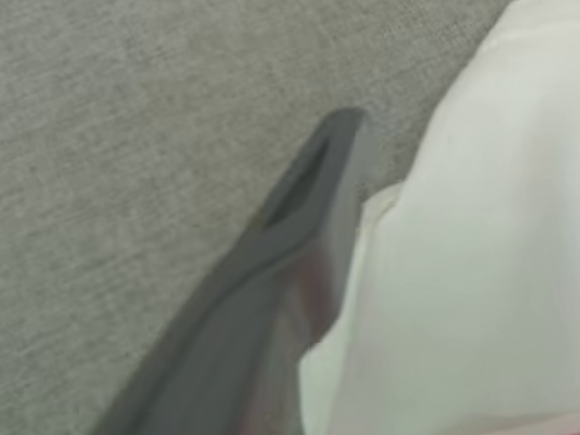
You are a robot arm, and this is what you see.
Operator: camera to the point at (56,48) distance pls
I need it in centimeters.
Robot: 19.1
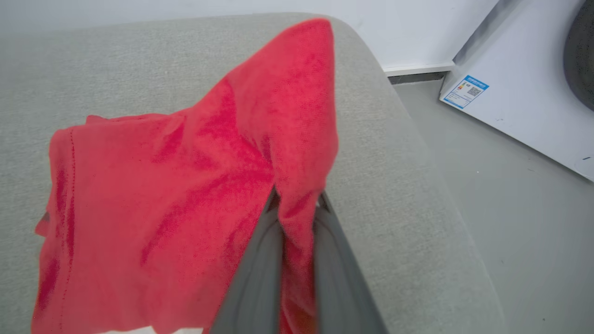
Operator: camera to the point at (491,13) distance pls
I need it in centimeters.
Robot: 64.2
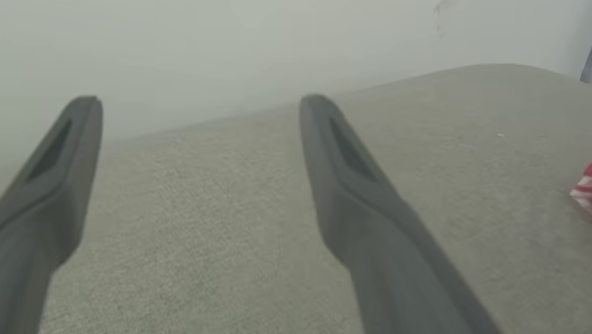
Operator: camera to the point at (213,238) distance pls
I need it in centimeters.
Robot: 29.3
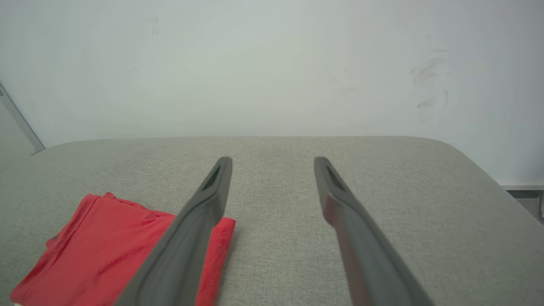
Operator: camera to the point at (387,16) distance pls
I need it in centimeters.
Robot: 49.0
